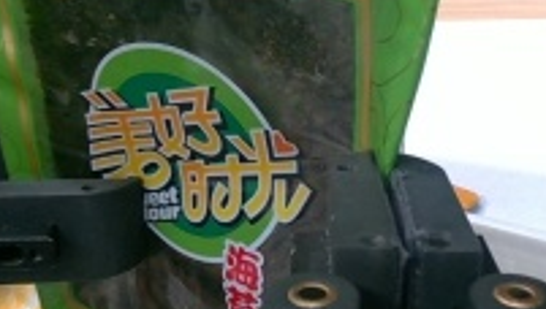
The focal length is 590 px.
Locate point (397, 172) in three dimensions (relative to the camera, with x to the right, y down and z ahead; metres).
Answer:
(0.021, 0.003, 0.096)

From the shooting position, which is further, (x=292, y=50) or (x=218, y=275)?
(x=218, y=275)

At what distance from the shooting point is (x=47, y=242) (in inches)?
5.23

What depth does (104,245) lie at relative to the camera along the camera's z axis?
12.9cm

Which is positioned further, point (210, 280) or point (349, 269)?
point (210, 280)

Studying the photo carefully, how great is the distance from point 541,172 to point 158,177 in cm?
21.9

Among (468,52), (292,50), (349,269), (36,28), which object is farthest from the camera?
(468,52)

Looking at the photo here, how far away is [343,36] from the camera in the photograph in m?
0.095

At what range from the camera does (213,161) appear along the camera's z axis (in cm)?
11.9

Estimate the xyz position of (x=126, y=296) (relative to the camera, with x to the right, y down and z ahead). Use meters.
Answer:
(-0.037, 0.037, 0.156)

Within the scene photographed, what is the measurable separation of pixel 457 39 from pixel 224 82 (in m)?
0.320

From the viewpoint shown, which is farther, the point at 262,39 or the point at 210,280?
the point at 210,280

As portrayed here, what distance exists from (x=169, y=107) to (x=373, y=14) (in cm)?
4.6

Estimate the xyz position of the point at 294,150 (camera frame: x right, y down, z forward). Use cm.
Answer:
(0.4, -0.1, 10.6)

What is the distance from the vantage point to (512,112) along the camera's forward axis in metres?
0.320

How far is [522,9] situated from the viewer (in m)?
0.415

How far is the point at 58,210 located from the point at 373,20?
3.14 inches

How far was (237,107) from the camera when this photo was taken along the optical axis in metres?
0.110

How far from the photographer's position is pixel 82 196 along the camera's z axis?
0.125 meters

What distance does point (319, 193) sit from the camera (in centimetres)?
10.6

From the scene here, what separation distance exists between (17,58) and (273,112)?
0.062m

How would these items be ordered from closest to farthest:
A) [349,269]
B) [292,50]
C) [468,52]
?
1. [349,269]
2. [292,50]
3. [468,52]
